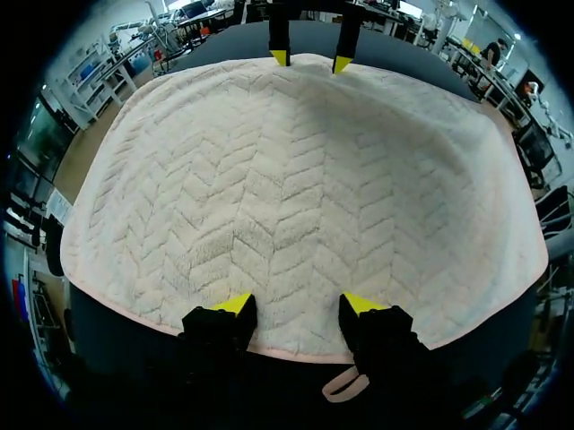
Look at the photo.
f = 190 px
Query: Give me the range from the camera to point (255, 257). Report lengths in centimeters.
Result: 10.9 centimeters or so.
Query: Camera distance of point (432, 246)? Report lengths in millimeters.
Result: Approximately 112 millimeters.
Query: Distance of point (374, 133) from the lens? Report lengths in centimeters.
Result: Approximately 14.0 centimeters.
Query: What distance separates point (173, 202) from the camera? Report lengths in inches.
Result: It's about 4.7 inches away.
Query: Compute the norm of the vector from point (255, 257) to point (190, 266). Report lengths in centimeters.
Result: It comes to 4.4 centimeters.
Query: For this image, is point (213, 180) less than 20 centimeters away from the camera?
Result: yep
